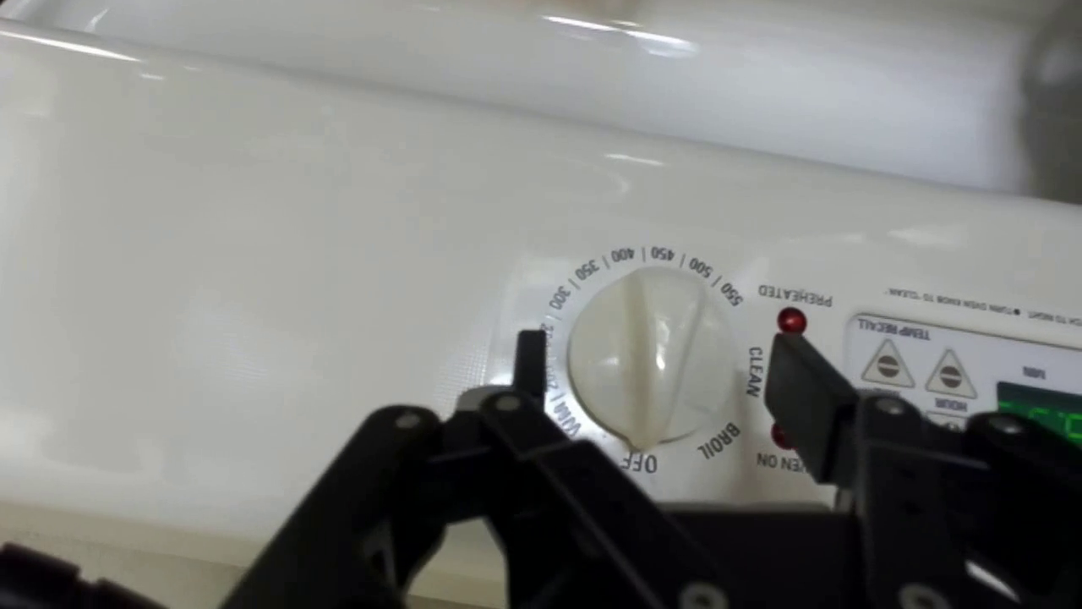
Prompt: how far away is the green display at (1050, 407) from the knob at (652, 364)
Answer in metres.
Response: Around 0.132 metres.

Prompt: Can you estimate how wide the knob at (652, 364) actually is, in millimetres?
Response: Around 51 millimetres.

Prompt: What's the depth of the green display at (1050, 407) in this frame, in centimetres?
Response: Around 19.9 centimetres.

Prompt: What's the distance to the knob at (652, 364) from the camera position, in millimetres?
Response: Around 182 millimetres.

